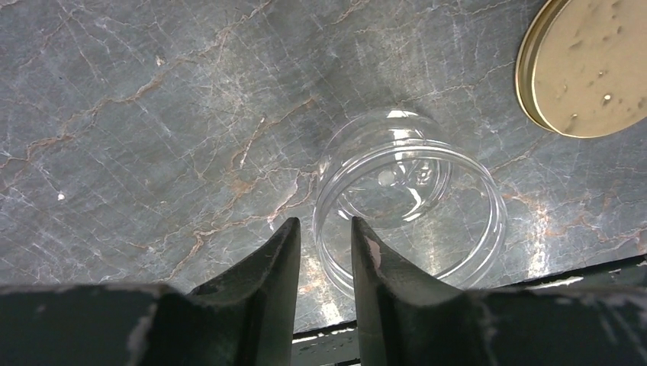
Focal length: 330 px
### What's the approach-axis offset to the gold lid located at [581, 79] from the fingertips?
Looking down the gripper's axis, the fingertips are behind the gold lid located at [581, 79] by 6.1 cm.

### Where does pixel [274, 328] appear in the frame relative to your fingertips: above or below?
Pixel [274, 328] appears below the fingertips in the frame.

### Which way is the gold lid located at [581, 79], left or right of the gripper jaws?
With the gripper as reference, the gold lid located at [581, 79] sits to the right.

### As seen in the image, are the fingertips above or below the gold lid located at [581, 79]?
The fingertips appear below the gold lid located at [581, 79] in the image.

